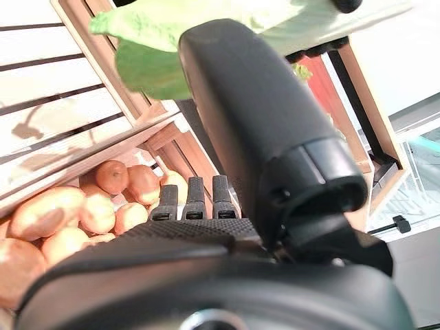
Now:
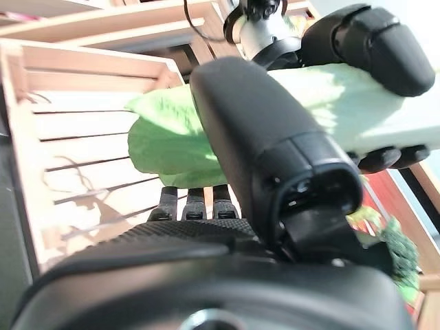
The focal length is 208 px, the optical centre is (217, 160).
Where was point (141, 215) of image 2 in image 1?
[58, 142]
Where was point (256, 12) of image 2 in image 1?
out of view
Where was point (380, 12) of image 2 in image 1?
out of view
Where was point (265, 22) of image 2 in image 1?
out of view
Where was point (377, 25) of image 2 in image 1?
out of view
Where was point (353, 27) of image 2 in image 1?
out of view
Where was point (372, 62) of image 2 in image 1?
out of view
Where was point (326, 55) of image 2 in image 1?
out of view
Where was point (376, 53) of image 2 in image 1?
out of view
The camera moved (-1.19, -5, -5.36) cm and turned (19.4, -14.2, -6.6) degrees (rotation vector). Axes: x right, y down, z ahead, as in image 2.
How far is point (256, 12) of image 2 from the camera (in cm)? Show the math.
Match in image 1: out of view, so can't triangulate
Depth ≈ 20.7 cm
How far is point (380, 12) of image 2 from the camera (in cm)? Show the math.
Match in image 1: out of view, so can't triangulate
Depth ≈ 12.8 cm
